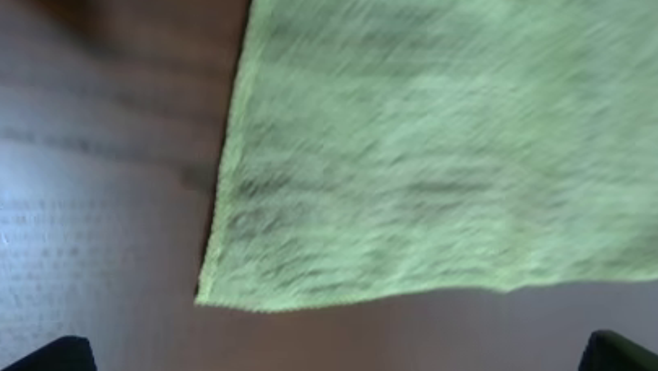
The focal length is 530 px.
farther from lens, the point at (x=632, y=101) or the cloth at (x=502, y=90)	the point at (x=632, y=101)
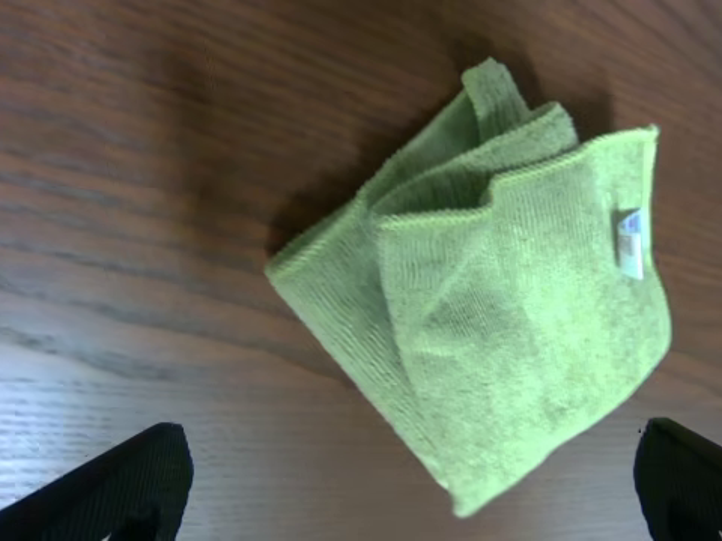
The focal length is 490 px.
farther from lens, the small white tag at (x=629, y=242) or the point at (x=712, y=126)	the point at (x=712, y=126)
